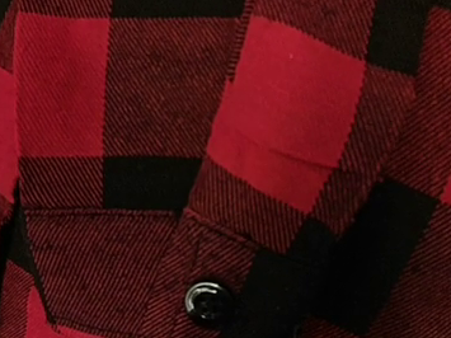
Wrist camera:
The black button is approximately 1 cm in width.
